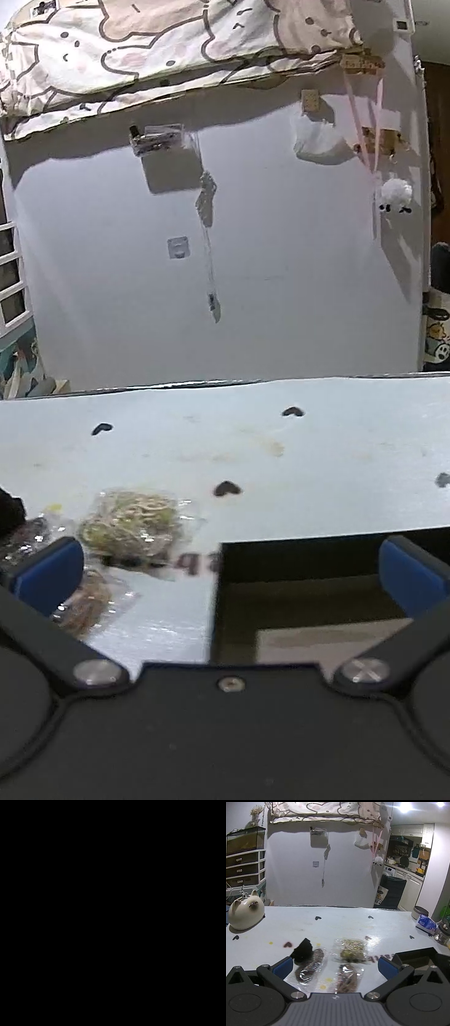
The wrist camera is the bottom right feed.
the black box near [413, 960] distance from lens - 36.5 cm
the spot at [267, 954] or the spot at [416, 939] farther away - the spot at [416, 939]
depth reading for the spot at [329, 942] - 42.7 cm
